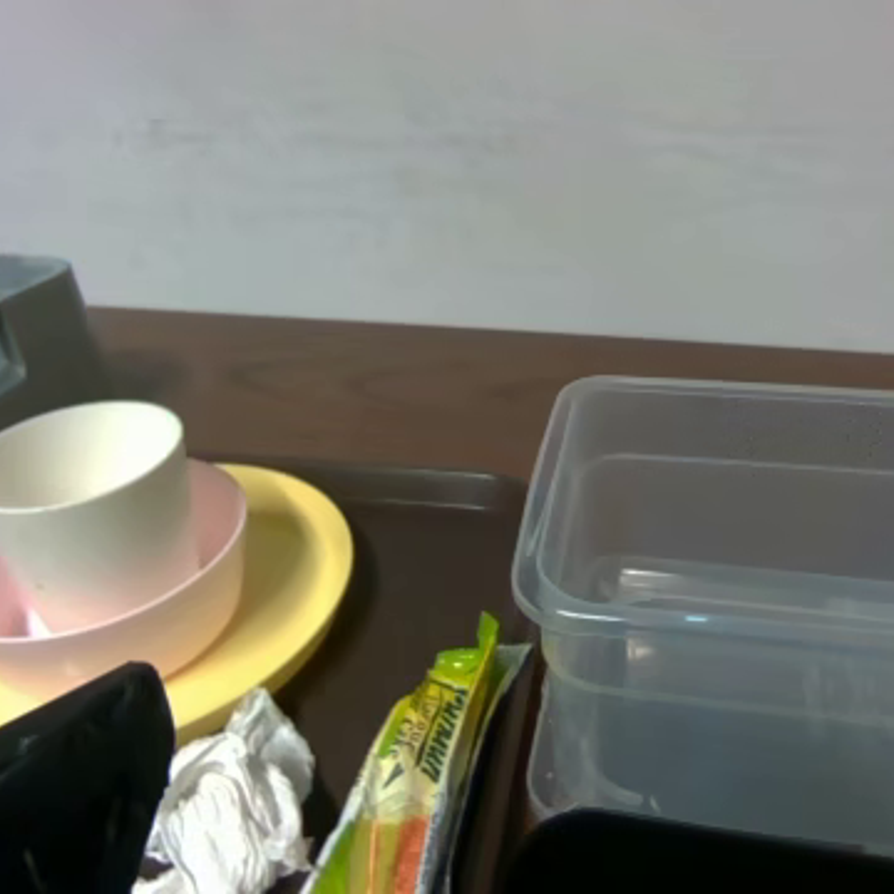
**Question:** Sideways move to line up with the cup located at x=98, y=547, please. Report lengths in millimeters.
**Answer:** 162 millimeters to the left, more or less.

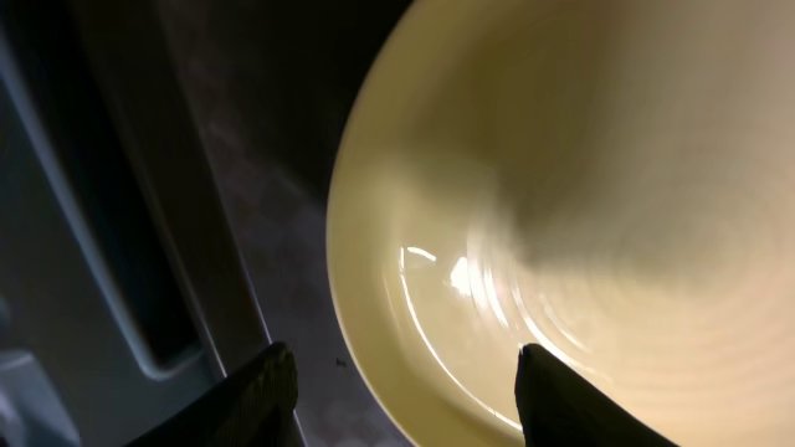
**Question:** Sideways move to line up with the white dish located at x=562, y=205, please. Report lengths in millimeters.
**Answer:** 43 millimeters to the right, more or less.

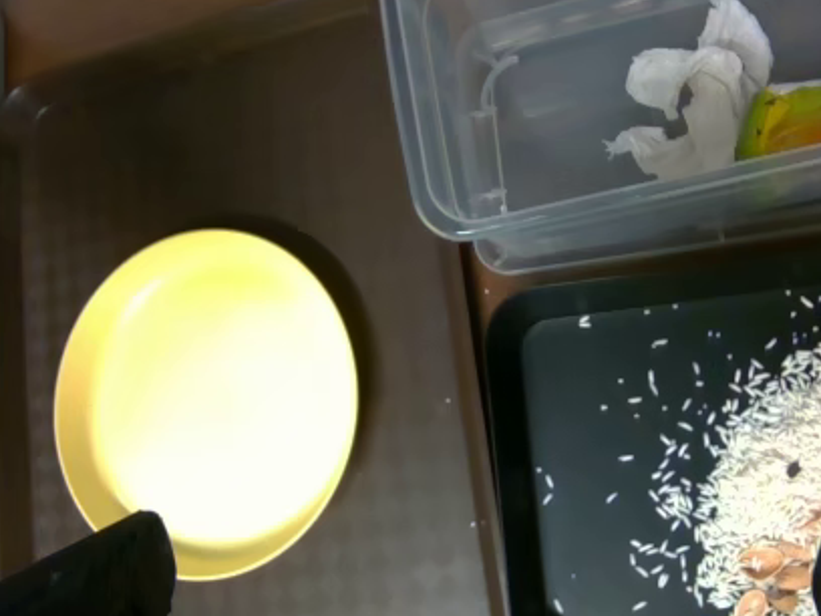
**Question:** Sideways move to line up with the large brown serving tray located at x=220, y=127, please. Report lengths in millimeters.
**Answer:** 160 millimeters to the left, more or less.

